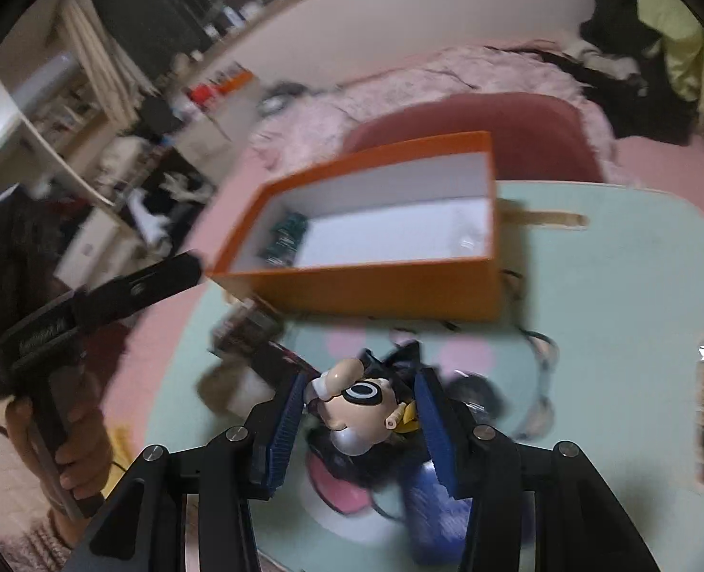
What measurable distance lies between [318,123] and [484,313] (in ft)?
2.225

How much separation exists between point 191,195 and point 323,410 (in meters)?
1.715

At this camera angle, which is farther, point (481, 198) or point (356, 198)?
point (356, 198)

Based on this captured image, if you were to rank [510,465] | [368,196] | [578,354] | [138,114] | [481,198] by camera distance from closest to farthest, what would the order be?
1. [510,465]
2. [578,354]
3. [481,198]
4. [368,196]
5. [138,114]

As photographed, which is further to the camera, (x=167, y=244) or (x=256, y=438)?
(x=167, y=244)

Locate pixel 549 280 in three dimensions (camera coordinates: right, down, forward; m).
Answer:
(0.131, -0.005, 0.164)

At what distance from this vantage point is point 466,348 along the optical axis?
0.554 feet

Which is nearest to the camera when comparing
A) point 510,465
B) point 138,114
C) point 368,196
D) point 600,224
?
point 510,465

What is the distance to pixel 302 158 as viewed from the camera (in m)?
0.650

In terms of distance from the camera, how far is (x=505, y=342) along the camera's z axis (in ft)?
0.521

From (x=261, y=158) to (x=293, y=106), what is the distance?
0.995ft

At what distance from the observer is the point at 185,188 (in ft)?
4.720

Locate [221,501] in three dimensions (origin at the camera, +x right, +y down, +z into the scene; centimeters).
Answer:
(-2.9, 4.7, 4.7)

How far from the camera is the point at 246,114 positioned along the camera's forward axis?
3.979 ft

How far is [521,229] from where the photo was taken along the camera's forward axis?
19.5 centimetres

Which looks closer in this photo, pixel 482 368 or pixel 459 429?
pixel 459 429

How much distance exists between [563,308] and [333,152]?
0.592 meters

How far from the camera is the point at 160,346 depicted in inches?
26.09

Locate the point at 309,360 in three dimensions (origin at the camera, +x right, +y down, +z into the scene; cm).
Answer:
(-3.3, 5.8, 22.1)

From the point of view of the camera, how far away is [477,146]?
0.612 feet

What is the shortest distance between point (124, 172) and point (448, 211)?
2.077 m

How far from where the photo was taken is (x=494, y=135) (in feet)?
0.733

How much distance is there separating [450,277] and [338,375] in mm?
75
